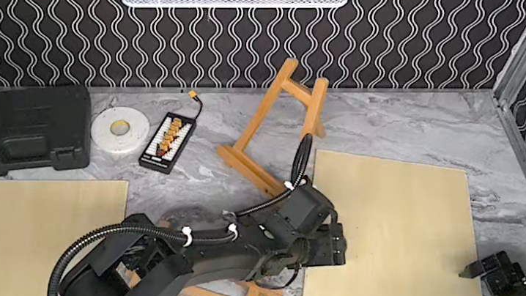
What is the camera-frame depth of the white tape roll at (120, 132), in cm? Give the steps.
True span ≈ 12.5 cm
Edge pixels: (91, 132), (150, 132)
Span in the image = 150 - 91 = 59 px
Focal length ≈ 550 px
Depth = focal length × true span / span in the image = 550 × 12.5 / 59 = 116.5 cm
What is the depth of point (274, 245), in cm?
75.1
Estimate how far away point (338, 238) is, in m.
0.873
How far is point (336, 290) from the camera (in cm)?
92.7
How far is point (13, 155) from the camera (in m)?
1.074
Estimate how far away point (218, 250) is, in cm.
62.6
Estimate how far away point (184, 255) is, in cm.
58.1
